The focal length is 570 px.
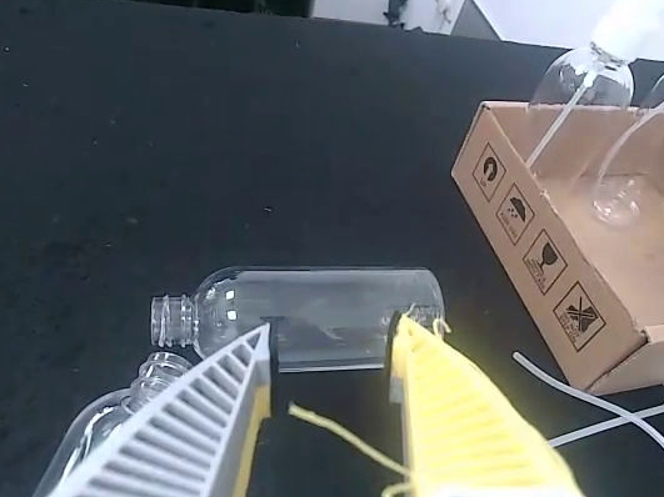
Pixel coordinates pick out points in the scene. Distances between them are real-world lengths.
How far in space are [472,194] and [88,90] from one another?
0.764 feet

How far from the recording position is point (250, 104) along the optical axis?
1.182ft

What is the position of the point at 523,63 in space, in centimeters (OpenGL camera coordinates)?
(16.0, 15.5, -47.5)

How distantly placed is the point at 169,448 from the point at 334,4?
2152mm

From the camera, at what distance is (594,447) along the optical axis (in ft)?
0.819

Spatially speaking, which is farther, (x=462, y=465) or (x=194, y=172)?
(x=194, y=172)

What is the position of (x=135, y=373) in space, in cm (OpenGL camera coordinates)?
(-7.7, -4.9, -22.4)

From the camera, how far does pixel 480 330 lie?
28.1cm

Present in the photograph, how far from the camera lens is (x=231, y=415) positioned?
10.2cm

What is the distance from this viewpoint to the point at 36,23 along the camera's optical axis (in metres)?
0.364

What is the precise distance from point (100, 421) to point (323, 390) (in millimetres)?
86

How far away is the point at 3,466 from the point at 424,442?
16.5cm

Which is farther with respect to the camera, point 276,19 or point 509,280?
point 276,19

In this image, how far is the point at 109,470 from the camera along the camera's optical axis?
0.085m

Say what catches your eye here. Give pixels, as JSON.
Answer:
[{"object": "capless clear bottle", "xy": [314, 300]}]

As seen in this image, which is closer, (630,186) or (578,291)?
(578,291)

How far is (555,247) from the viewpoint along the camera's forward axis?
10.74 inches

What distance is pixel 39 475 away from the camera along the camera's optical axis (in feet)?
0.636
